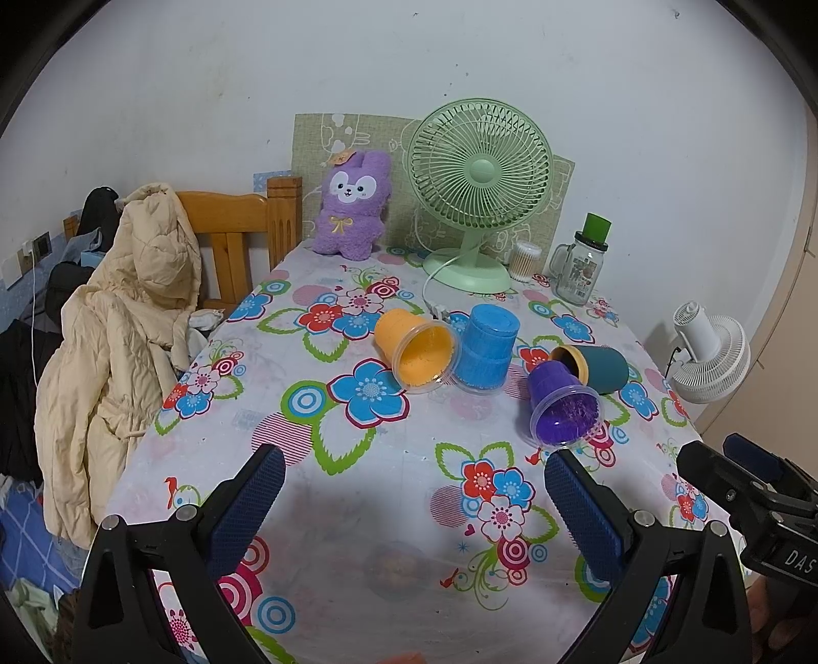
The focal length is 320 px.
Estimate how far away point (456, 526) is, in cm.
21.9
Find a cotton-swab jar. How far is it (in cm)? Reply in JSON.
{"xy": [527, 260], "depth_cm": 59.6}
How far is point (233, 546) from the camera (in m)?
0.07
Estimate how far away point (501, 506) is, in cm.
23.7
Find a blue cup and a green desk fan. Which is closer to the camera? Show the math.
Blue cup: at (486, 347), depth ≈ 31.0 cm
Green desk fan: at (478, 189), depth ≈ 39.6 cm
Compare the depths: 31.0 < 39.6
Closer: blue cup
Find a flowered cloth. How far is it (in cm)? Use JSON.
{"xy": [409, 511], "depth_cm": 22.6}
